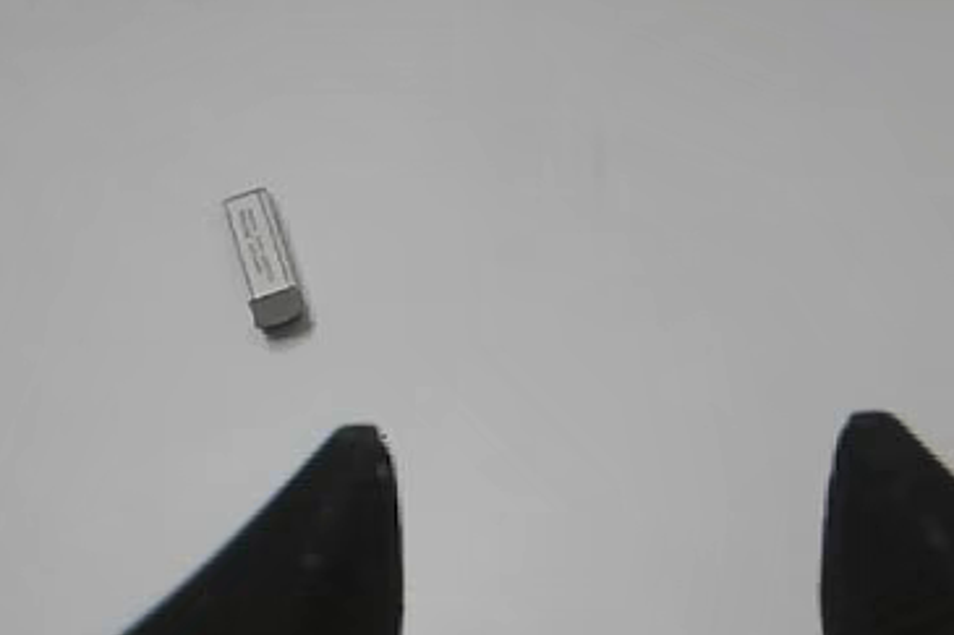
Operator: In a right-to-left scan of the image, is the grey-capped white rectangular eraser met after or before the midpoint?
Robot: After.
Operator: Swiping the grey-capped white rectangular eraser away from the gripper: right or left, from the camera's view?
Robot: Left.
